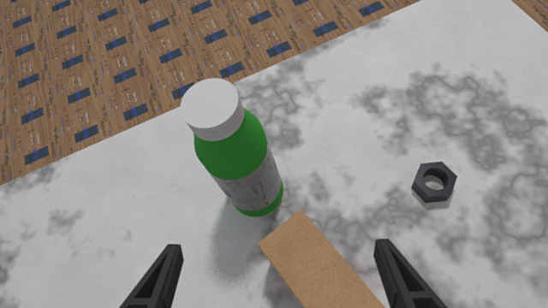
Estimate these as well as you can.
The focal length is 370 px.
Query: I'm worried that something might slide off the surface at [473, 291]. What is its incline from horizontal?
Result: 0°
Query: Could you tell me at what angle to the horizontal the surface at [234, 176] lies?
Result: 90°
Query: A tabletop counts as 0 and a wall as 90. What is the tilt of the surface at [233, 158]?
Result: 72°
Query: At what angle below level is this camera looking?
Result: 62°
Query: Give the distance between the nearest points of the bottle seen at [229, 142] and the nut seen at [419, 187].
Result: 95mm
